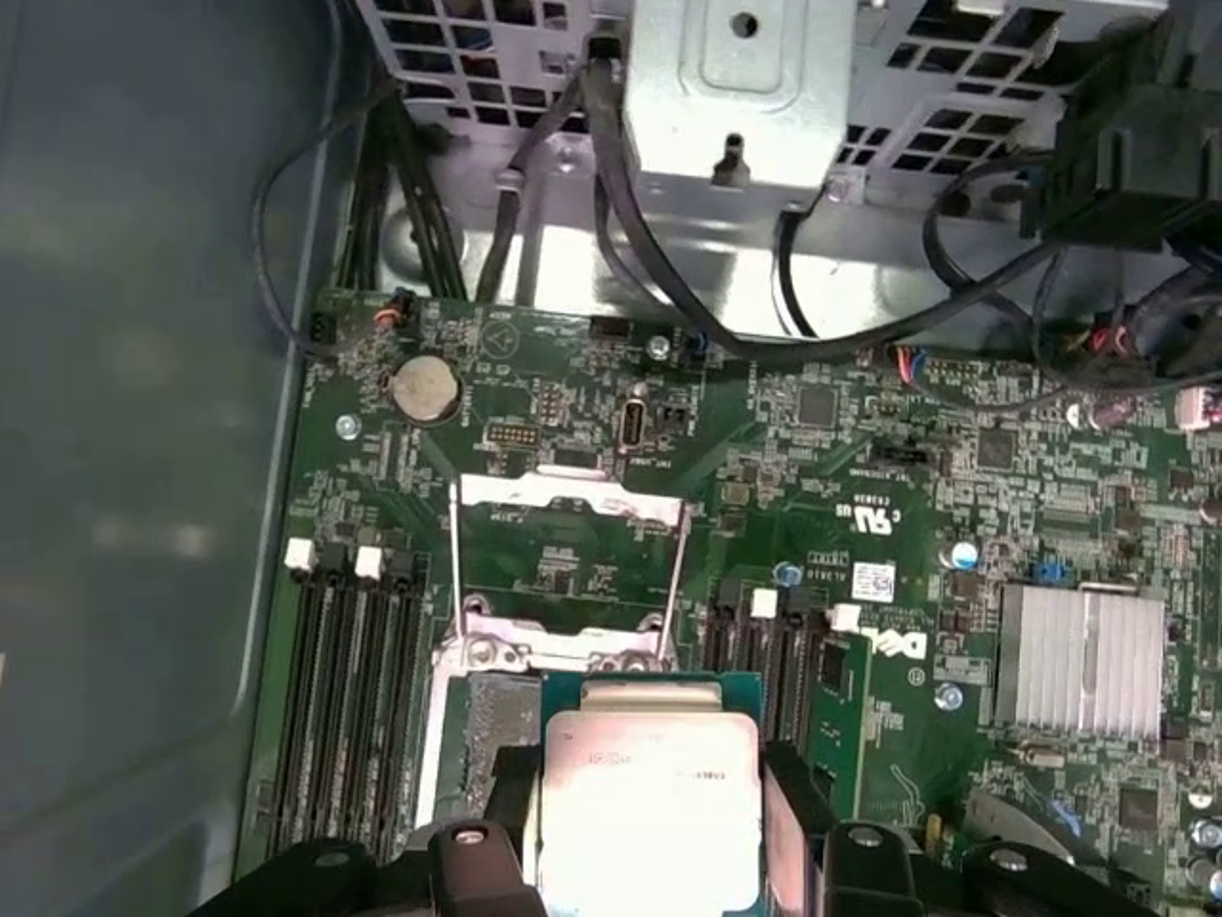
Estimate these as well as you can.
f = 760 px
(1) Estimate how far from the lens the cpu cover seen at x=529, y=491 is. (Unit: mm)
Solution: 236 millimeters
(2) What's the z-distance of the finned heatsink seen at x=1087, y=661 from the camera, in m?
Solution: 0.225 meters
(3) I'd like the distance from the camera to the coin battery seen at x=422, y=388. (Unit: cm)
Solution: 23.3 centimeters
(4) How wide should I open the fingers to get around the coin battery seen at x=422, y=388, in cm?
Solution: 2.2 centimeters
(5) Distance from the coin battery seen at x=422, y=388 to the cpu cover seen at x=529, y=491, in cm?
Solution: 4.6 centimeters
